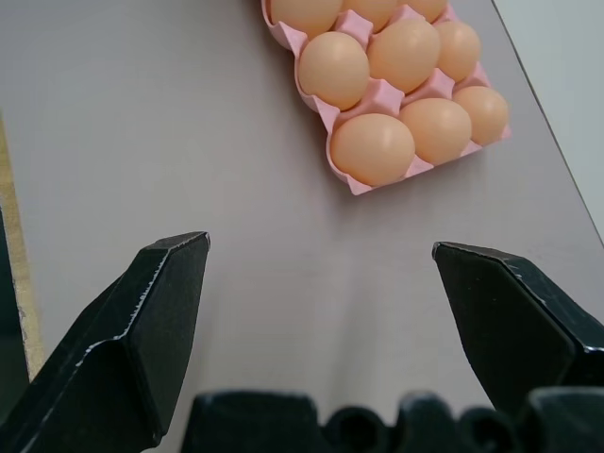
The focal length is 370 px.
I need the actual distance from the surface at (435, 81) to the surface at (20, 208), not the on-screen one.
235 mm
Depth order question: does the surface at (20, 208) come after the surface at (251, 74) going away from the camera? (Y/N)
N
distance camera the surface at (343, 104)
205 mm
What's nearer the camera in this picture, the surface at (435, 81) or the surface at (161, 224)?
the surface at (161, 224)
